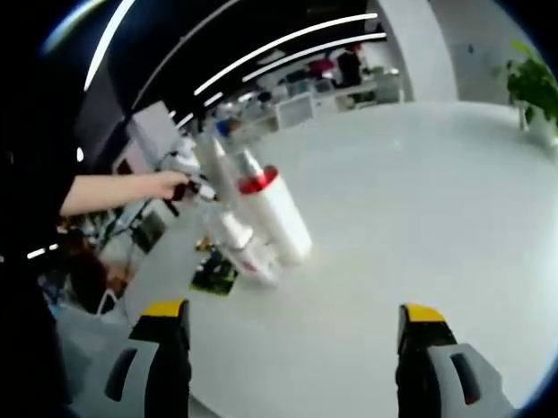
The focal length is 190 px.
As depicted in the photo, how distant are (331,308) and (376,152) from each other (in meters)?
0.369

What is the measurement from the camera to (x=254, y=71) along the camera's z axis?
12.531 feet

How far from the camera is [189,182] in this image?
40.0 centimetres

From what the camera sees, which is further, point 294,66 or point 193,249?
point 294,66

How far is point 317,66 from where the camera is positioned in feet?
11.364

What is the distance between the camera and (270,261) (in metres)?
0.218

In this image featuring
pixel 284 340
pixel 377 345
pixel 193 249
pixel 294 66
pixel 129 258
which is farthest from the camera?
pixel 294 66

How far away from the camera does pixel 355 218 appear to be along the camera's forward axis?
10.35 inches

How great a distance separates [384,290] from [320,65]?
4.795 meters

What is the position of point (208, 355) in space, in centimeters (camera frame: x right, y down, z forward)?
(-9.3, 18.3, 17.5)

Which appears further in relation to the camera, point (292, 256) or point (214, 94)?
point (214, 94)

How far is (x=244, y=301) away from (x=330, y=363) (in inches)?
5.47

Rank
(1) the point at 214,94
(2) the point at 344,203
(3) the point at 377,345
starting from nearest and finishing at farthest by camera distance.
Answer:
(3) the point at 377,345 < (2) the point at 344,203 < (1) the point at 214,94

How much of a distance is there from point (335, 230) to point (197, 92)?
5312 millimetres

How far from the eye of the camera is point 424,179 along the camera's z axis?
0.837 feet

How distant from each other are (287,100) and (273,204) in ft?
5.550

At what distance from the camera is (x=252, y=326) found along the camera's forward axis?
19.4 cm

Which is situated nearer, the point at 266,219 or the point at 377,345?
the point at 377,345

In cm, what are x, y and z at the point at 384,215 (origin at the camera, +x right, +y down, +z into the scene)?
(14.9, 0.8, 24.1)

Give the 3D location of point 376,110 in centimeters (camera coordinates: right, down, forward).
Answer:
(43.9, -46.1, 70.9)

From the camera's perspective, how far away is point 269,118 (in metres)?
2.396

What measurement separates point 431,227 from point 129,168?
101.8 cm

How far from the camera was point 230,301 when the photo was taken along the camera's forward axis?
0.238 meters
